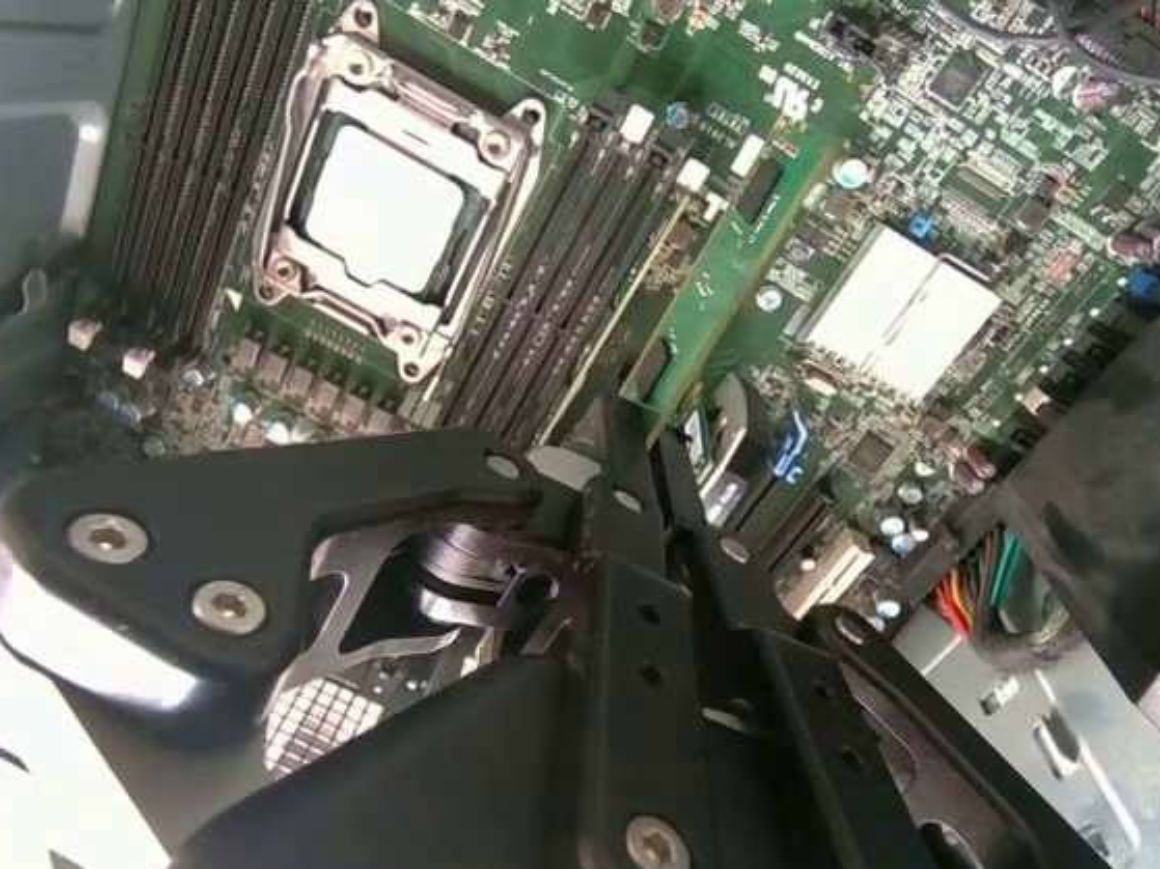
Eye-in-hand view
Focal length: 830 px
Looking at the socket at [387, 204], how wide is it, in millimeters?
74 mm
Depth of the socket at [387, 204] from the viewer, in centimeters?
26 cm
